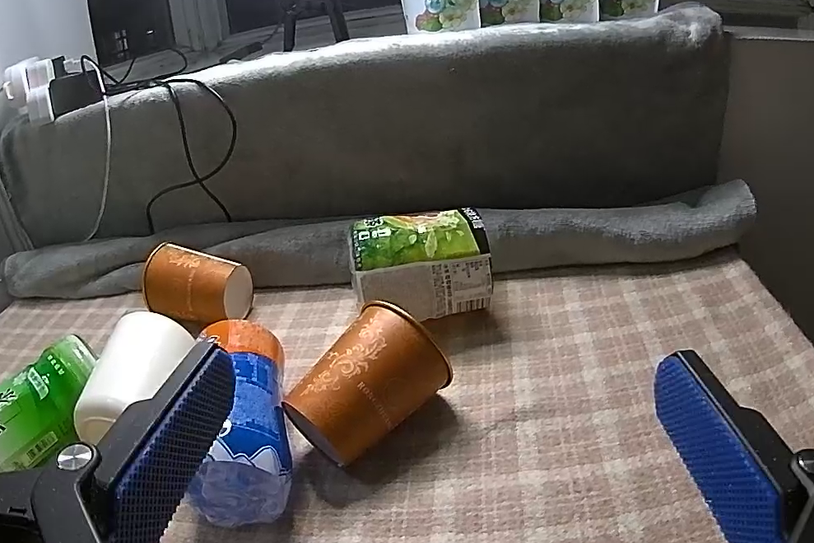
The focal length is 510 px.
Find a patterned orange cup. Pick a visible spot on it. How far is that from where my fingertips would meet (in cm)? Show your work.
Where the fingertips would meet: pixel (446, 346), depth ≈ 12.9 cm
Patterned orange cup: pixel (380, 372), depth ≈ 27.0 cm
Forward = object depth - fingertip depth = 27.0 - 12.9 = 14.1 cm
Right of the fingertips ≈ -3.5 cm
Down from the fingertips ≈ 5.5 cm
Total distance = √(forward² + right² + down²) = √(14.1² + (-3.5)² + 5.5²) = 15.5 cm
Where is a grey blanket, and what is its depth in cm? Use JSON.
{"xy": [284, 253], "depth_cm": 44.8}
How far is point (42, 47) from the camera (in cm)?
58.4
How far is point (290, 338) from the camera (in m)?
0.391
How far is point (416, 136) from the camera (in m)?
0.446
